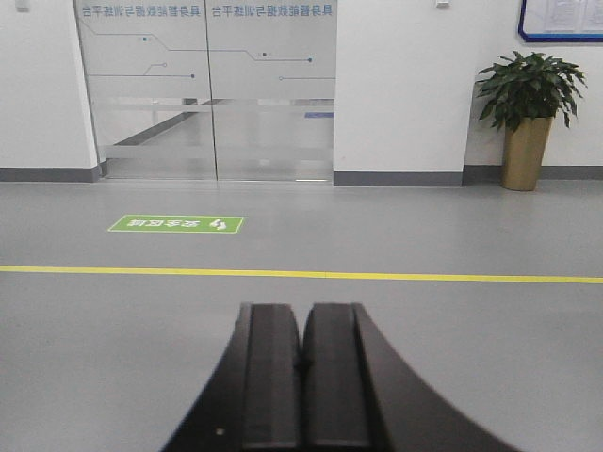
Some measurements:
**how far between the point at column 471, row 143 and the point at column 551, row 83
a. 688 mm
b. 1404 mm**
a

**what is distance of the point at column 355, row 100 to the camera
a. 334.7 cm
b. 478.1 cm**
a

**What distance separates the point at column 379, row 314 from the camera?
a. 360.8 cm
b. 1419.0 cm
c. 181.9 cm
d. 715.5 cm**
c

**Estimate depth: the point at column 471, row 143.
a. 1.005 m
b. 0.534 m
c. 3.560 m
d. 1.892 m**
c

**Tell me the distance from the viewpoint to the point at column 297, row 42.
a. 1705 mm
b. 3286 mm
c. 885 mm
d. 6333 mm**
b

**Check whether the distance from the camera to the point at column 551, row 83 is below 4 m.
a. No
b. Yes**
b

